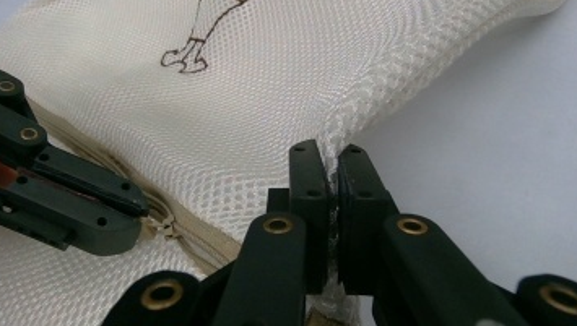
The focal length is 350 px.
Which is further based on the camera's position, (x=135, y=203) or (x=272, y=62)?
(x=272, y=62)

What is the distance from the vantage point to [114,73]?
0.241 metres

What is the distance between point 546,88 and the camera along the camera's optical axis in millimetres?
175

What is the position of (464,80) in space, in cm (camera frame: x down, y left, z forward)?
(-4.5, -9.4, 18.7)

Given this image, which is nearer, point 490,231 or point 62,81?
point 490,231

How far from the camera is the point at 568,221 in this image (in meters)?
0.138

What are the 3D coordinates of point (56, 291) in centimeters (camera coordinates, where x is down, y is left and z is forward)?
(5.2, 9.4, 14.4)

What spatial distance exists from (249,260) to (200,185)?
0.086 m

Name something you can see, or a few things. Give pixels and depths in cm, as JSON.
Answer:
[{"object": "little brown outline drawing", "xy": [202, 30], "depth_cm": 24.6}]

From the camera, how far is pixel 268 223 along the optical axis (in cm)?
7.4

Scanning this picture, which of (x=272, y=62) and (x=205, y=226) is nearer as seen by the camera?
(x=205, y=226)

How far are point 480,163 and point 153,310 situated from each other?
152 millimetres

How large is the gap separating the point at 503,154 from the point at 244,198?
11.9cm

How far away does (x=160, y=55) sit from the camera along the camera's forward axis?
24.5 centimetres

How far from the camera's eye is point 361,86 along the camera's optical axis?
0.411 feet

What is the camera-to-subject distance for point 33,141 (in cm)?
13.4

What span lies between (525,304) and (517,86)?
159 mm

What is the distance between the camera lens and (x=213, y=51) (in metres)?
0.231
